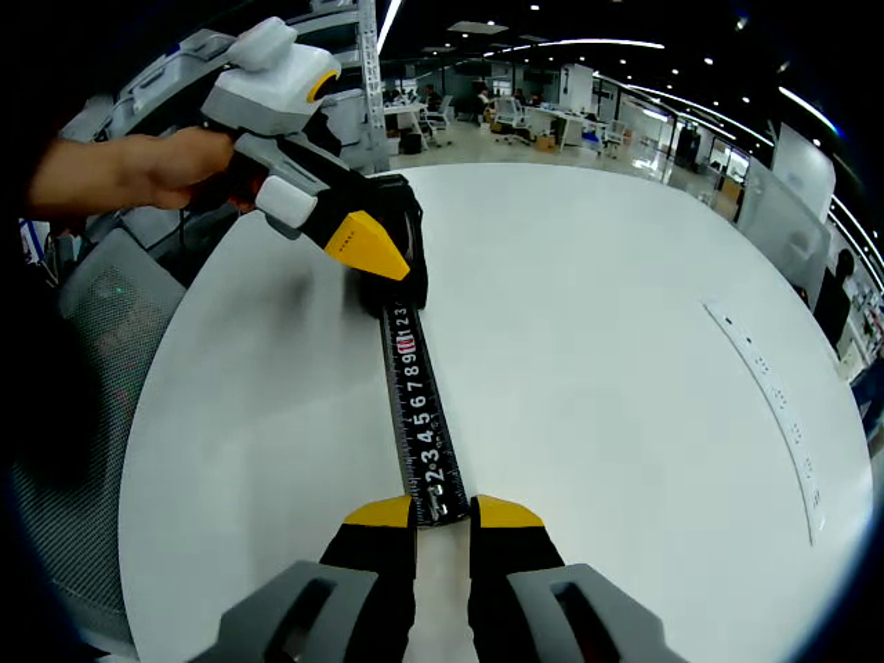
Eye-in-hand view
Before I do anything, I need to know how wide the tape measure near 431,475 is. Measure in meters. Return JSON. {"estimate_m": 0.024}
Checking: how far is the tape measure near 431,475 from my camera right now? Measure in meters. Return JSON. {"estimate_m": 0.114}
